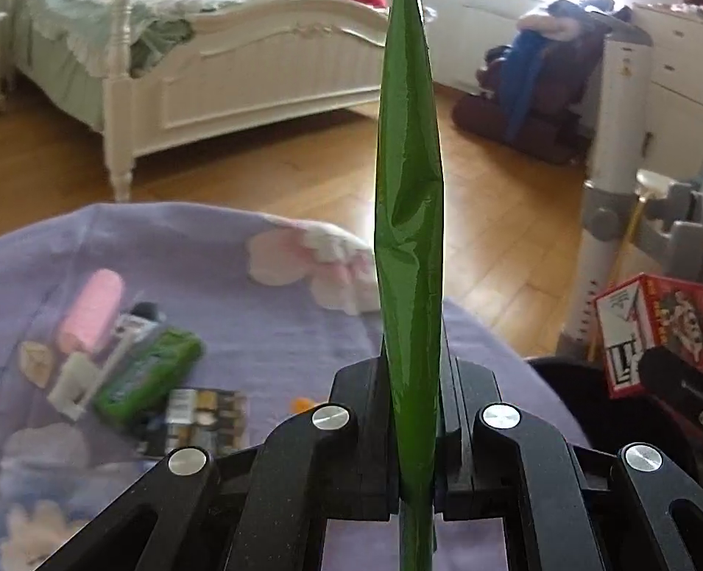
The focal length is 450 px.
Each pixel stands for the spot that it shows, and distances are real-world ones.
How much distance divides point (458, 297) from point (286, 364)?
1039mm

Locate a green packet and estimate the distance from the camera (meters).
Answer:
(148, 375), 0.247 meters

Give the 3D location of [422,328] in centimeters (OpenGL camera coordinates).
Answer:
(1.2, -0.7, -7.6)

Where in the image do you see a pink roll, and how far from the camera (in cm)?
[89, 309], 27.3 cm

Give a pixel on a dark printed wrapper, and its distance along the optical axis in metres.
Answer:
(196, 416), 0.249 metres

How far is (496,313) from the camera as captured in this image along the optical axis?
4.074 ft

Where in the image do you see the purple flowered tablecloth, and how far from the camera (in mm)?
[269, 320], 330 mm

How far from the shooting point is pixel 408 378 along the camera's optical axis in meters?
0.077

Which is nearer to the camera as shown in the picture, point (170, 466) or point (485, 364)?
point (170, 466)

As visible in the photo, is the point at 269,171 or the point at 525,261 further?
the point at 269,171

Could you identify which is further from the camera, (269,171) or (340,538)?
(269,171)

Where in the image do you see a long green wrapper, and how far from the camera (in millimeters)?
(409, 202), 75 millimeters

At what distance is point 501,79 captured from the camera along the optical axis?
2.284m

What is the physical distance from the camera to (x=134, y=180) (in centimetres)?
152.9

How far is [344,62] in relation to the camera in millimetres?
1985

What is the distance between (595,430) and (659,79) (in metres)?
2.048

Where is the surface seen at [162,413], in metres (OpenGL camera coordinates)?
(-0.112, -0.078, -0.246)

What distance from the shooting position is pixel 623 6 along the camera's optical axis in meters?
1.795

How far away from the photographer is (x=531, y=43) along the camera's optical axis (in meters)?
2.110

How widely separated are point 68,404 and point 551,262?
155.2 centimetres

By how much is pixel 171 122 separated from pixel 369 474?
161.7 cm

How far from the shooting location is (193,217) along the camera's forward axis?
391mm

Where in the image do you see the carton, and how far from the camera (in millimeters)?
(668,324), 154 millimeters
